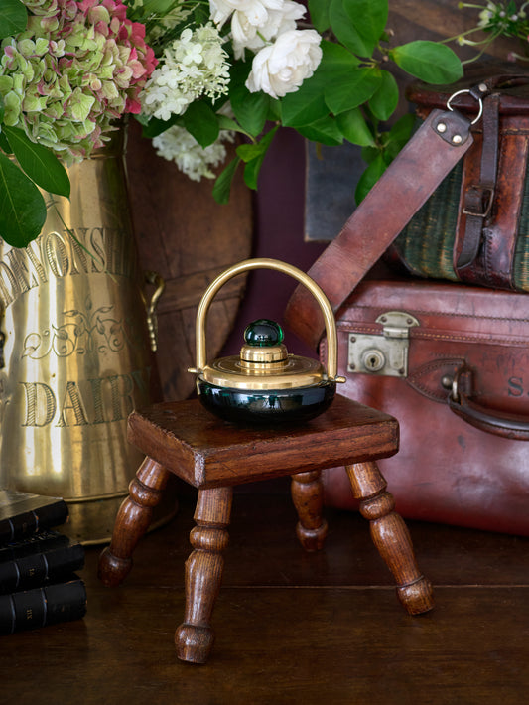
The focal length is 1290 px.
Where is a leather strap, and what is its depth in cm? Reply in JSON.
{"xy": [380, 217], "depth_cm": 108.6}
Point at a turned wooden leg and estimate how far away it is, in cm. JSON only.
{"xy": [204, 574], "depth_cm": 91.8}
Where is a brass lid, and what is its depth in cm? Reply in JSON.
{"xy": [264, 363], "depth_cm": 93.8}
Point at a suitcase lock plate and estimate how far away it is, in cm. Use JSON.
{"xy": [383, 347], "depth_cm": 110.8}
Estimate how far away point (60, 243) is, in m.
1.056
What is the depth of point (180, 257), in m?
1.247
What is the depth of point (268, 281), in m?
1.272
